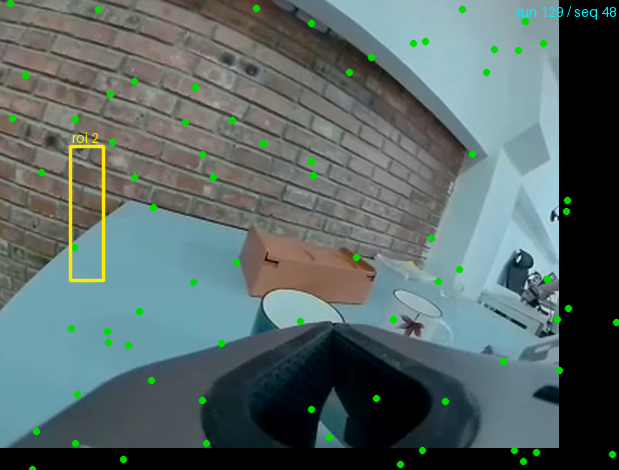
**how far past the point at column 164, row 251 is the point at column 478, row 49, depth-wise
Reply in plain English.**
Looks like 183 mm.

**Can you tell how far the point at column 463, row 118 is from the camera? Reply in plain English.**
Estimated at 652 mm.

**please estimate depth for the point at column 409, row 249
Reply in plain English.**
937 mm.

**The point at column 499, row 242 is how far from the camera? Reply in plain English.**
Close to 885 mm.

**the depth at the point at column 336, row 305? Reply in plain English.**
About 404 mm from the camera.

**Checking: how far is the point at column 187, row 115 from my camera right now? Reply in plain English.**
About 553 mm from the camera.

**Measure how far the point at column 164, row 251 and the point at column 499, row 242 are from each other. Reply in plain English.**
Straight line: 1470 mm.

